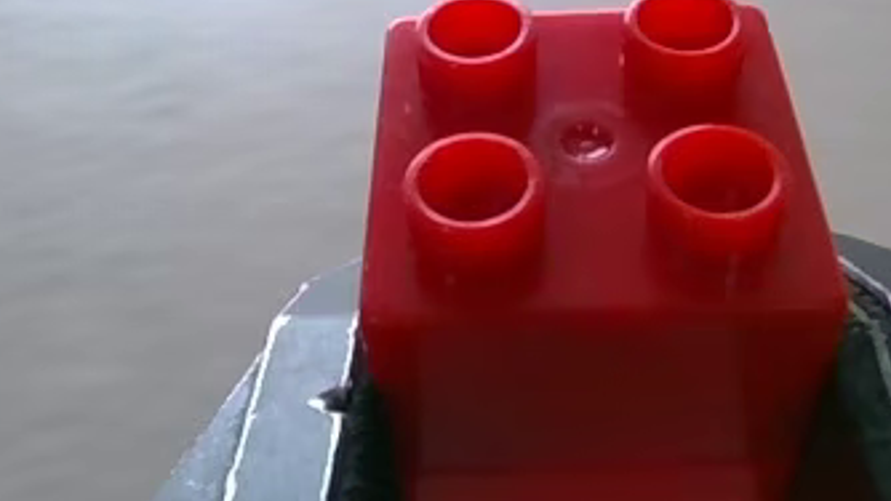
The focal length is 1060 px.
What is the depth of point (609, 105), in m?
0.081
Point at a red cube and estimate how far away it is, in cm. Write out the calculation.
Location: (590, 294)
Opposite edges: (365, 289), (842, 270)
Apparent size = sqrt((842 - 365)^2 + (289 - 270)^2) = 477 px
True size: about 3.2 cm
Distance from the camera = focal length * true size / apparent size = 1060 * 3.2 / 477 = 7.1 cm
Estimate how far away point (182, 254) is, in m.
0.140
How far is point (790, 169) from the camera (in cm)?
7.5
